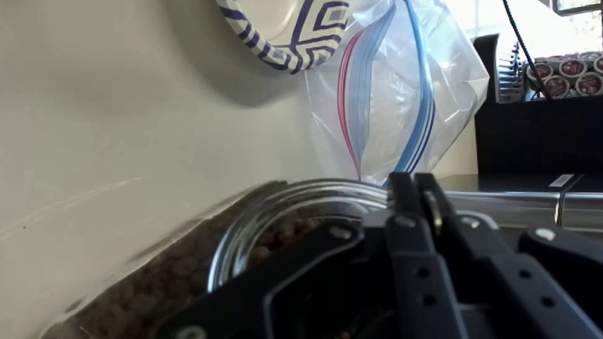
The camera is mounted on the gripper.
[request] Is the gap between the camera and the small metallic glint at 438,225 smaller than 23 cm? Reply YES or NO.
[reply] YES
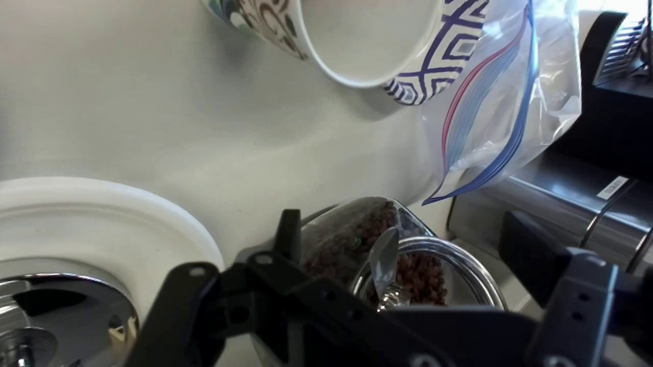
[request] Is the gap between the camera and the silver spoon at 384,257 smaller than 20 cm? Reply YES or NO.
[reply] NO
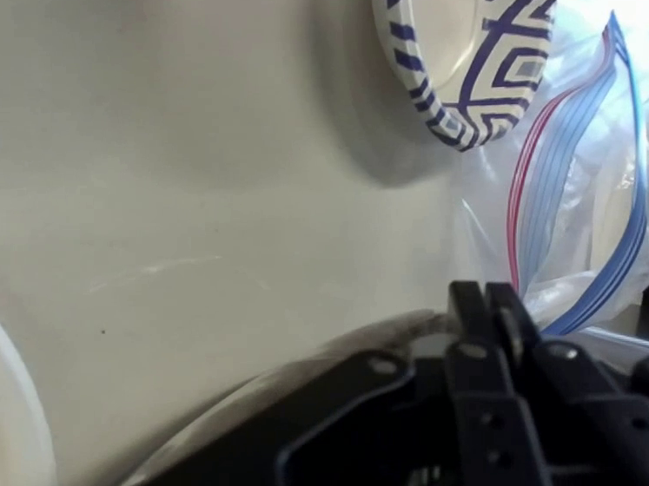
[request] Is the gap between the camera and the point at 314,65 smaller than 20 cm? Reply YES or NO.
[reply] NO
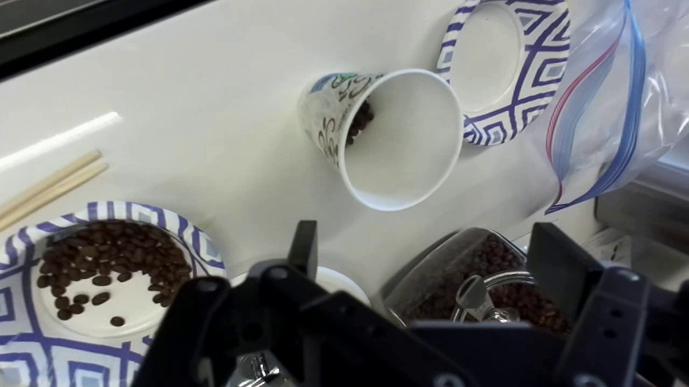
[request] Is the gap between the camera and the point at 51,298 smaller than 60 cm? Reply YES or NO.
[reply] YES
